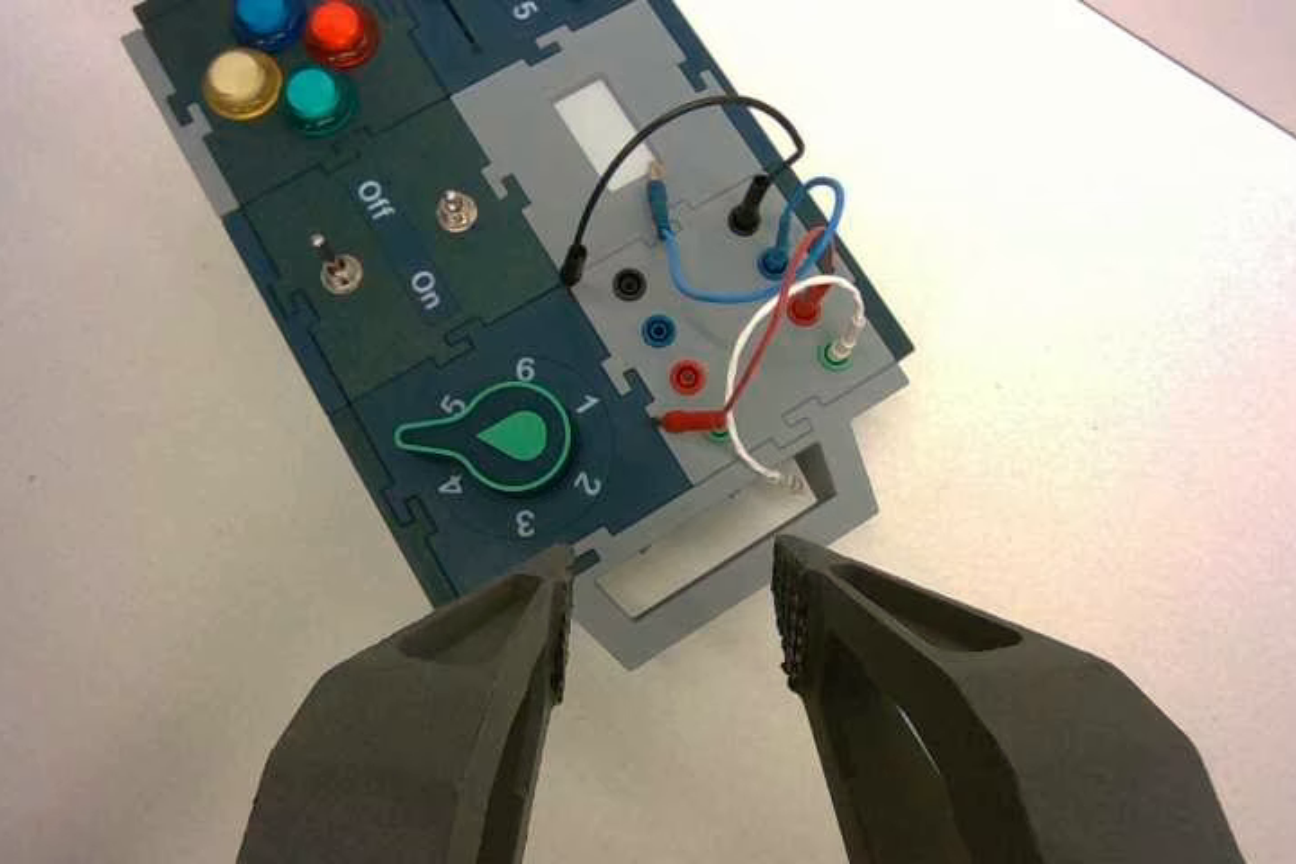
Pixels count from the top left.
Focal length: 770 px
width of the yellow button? 0.031 metres
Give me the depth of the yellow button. 0.320 metres
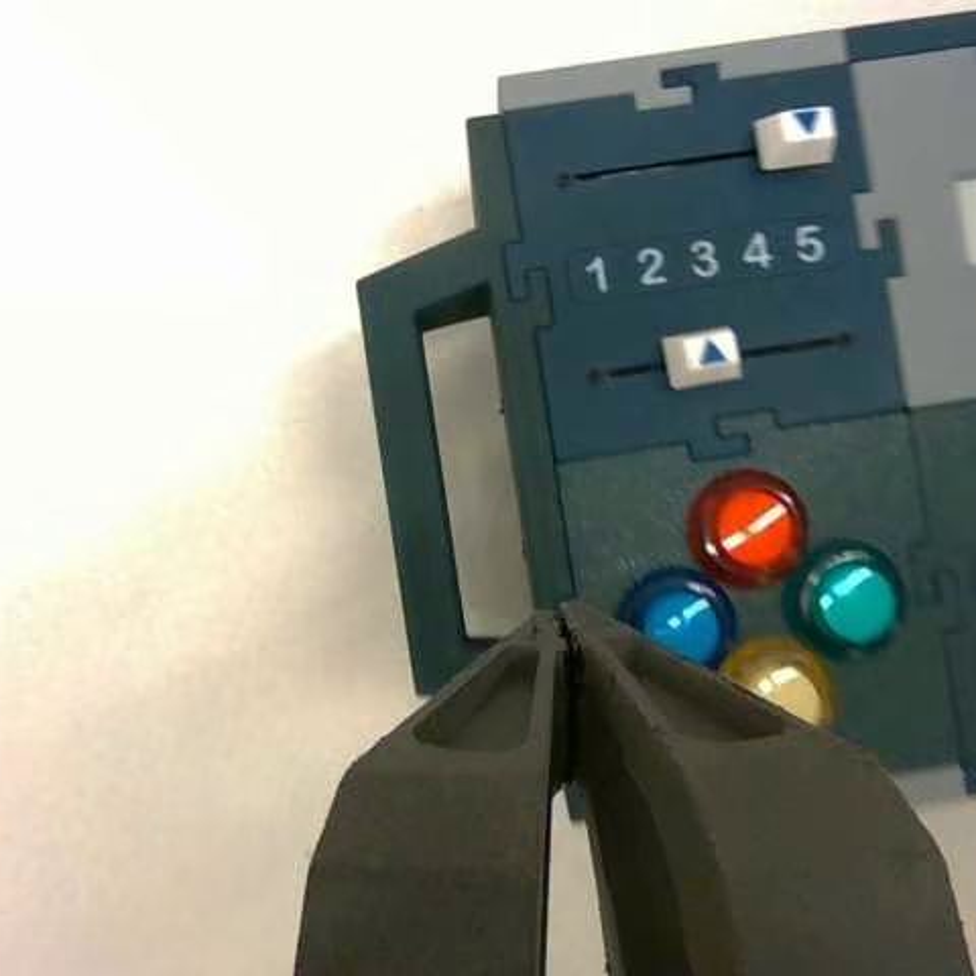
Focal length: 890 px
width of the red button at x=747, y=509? 0.031 metres
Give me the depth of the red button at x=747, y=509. 0.235 metres
